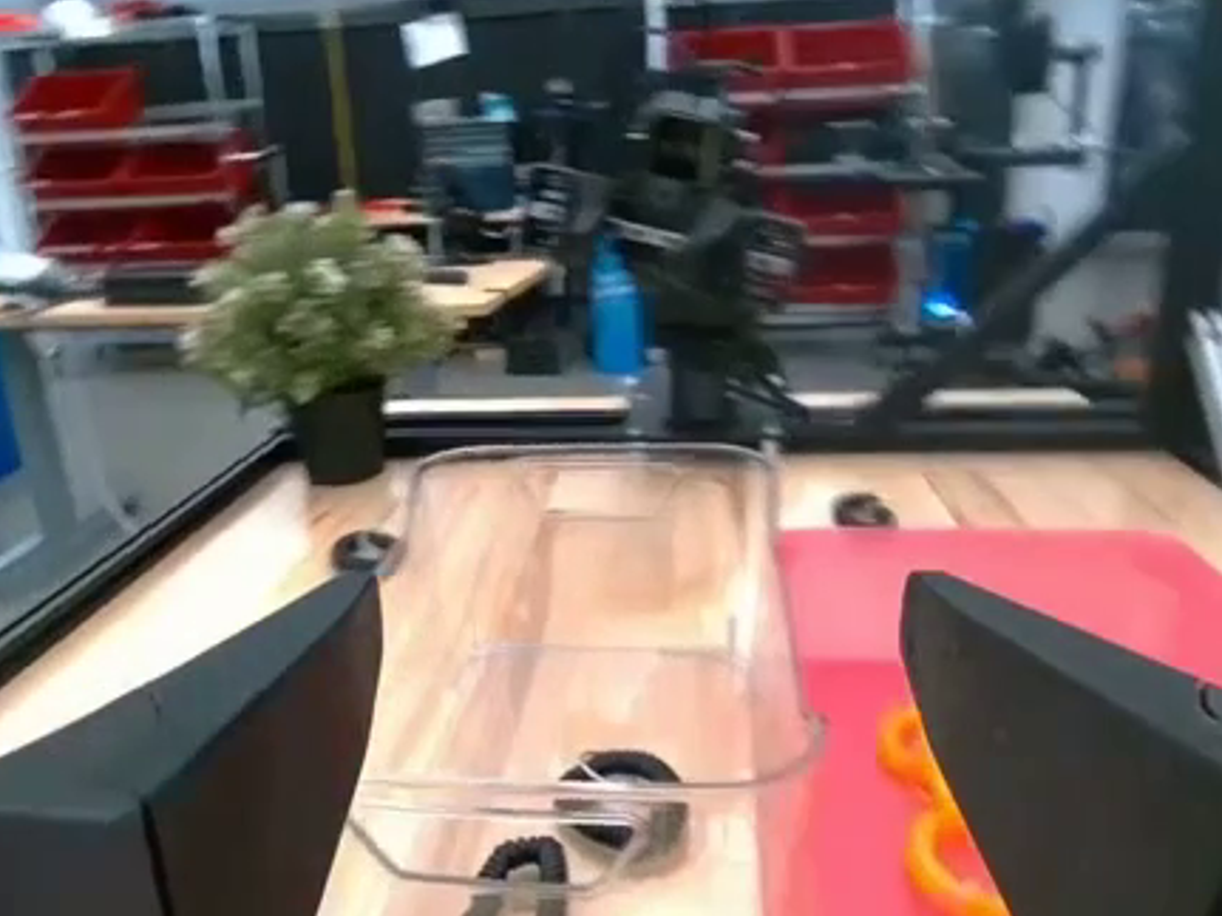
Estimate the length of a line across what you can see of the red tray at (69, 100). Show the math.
Real span ~ 56.7 cm
Edge pixels: (14, 103), (139, 97)
Apparent span = sqrt((139 - 14)**2 + (103 - 97)**2) = 125 px
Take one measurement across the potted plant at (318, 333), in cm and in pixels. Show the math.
Real span ~ 18.5 cm
Edge pixels: (246, 407), (409, 241)
Apparent span = sqrt((409 - 246)**2 + (407 - 241)**2) = 233 px
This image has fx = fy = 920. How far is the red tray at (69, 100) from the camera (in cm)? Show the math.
Distance = focal length * real span / apparent span = 920 * 56.7 / 125 = 417.3 cm
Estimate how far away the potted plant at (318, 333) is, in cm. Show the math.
Distance = focal length * real span / apparent span = 920 * 18.5 / 233 = 73.0 cm
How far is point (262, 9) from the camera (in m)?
4.25
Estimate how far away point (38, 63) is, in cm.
421.0
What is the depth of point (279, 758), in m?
0.08
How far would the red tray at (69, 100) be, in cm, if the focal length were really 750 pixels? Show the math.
Distance = focal length * real span / apparent span = 750 * 56.7 / 125 = 340.2 cm
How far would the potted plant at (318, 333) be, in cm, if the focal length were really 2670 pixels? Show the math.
Distance = focal length * real span / apparent span = 2670 * 18.5 / 233 = 212.0 cm
